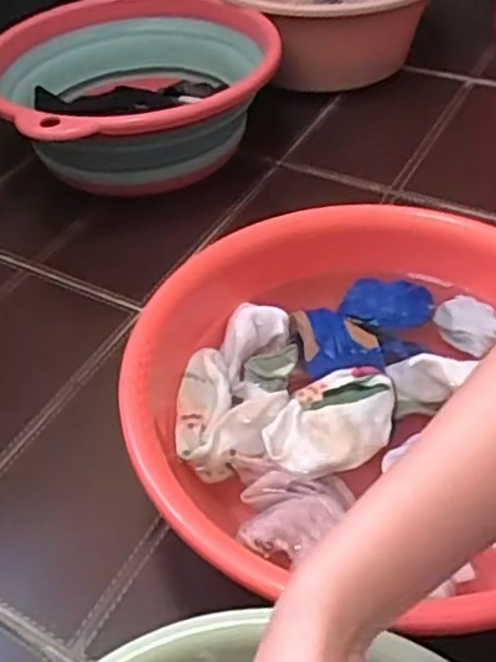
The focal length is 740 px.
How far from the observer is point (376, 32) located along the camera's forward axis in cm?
97.1

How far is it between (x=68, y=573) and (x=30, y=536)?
43mm

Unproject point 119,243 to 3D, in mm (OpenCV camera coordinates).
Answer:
(-147, -100, 838)

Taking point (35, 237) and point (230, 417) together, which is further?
point (35, 237)

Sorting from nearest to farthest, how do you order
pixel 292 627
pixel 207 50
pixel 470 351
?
pixel 292 627 < pixel 470 351 < pixel 207 50

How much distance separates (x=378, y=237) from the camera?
0.65 metres

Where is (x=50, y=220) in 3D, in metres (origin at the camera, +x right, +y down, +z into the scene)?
(-0.234, -0.131, 0.862)

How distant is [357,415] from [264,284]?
15.6 cm

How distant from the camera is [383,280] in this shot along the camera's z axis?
65.8 cm

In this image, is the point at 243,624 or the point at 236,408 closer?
the point at 243,624

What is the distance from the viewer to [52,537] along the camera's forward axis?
612mm

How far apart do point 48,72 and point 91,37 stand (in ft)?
0.27

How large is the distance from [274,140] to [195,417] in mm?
557

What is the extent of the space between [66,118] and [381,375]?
0.41 metres

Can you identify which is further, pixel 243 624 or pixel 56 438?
pixel 56 438

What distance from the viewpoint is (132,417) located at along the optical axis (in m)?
0.49

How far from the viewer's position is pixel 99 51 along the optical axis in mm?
990

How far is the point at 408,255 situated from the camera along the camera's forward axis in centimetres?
65.7

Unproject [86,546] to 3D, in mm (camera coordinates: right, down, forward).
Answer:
(-134, 178, 620)

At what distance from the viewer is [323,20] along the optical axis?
91.1 cm

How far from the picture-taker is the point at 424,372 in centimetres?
58.5

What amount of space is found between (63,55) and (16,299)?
398 millimetres

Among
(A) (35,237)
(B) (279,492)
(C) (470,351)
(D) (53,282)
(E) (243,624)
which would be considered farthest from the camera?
(A) (35,237)
